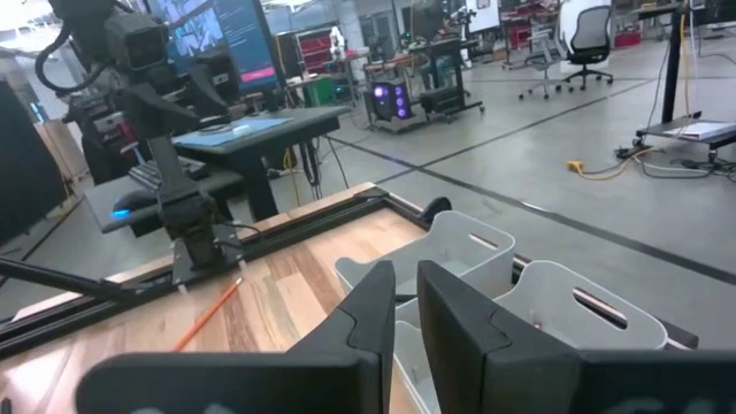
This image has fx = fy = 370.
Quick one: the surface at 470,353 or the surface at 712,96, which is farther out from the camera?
The surface at 712,96 is farther.
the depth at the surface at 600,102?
The camera is 4.30 meters from the surface at 600,102.
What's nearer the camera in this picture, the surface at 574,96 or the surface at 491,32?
The surface at 574,96, by the look of it.
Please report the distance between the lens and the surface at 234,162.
Around 1.05 meters.
